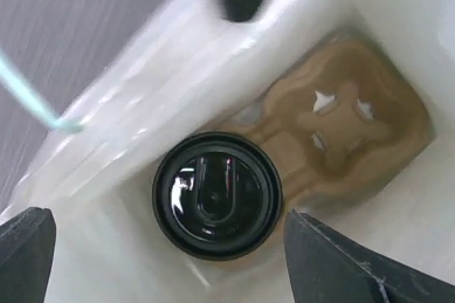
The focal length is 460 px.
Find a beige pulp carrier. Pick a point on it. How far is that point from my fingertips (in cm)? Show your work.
Where the fingertips would meet: pixel (168, 220), depth ≈ 14.9 cm
Beige pulp carrier: pixel (353, 116), depth ≈ 33.8 cm
Ahead = object depth - fingertip depth = 33.8 - 14.9 = 18.9 cm
Right of the fingertips ≈ 13.3 cm
Down from the fingertips ≈ -5.3 cm
Distance = √(ahead² + right² + down²) = √(18.9² + 13.3² + (-5.3)²) = 23.7 cm
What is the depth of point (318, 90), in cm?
34.4
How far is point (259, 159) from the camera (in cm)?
31.0
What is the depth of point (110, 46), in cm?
46.7
